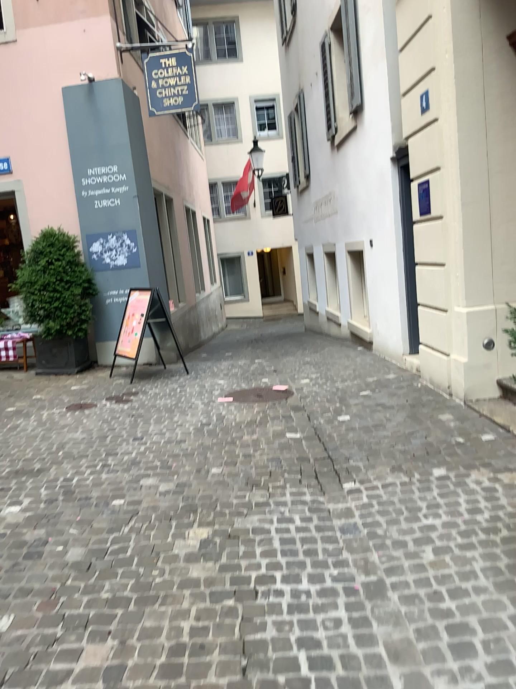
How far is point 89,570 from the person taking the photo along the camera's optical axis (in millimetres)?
2693

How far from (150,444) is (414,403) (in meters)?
2.19

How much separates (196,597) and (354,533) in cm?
90

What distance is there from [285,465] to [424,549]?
1.30 m

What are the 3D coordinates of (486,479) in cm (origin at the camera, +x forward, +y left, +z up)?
(330, -132, -82)

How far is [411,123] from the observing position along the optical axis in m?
4.80

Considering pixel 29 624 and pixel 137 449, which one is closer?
pixel 29 624

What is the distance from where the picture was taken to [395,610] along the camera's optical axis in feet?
7.54

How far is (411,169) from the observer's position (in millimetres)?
4910

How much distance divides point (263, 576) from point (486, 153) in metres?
3.40

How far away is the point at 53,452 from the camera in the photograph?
4312 millimetres

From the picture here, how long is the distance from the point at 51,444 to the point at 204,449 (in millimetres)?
1259

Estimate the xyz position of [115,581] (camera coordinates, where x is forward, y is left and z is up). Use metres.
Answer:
(2.60, 0.64, -1.11)

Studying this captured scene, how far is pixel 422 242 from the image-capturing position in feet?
16.3

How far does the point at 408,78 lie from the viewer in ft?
15.6

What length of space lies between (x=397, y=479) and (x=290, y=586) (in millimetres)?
1208

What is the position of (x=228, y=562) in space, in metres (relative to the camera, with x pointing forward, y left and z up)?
(2.70, 0.13, -1.06)

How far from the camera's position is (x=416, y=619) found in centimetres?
224

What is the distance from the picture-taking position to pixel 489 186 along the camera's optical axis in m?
4.29
